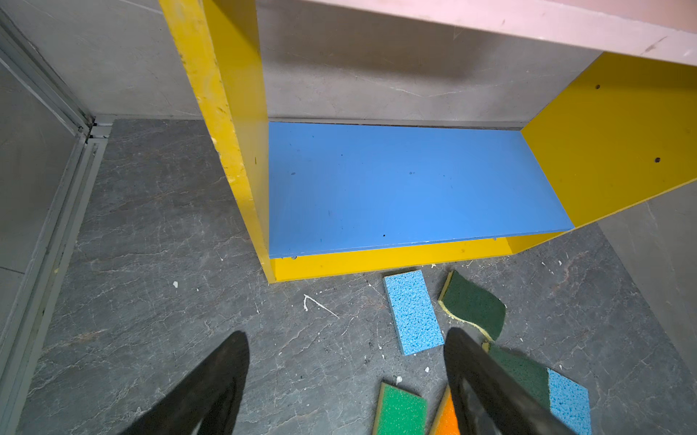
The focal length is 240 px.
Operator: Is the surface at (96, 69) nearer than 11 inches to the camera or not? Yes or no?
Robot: no
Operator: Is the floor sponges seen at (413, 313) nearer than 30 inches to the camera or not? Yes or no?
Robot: yes
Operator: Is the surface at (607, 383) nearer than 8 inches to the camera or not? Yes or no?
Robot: no
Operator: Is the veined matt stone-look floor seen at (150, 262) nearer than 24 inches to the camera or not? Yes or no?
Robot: yes
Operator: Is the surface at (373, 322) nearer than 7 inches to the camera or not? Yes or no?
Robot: no
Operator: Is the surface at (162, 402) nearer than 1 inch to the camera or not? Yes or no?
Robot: no
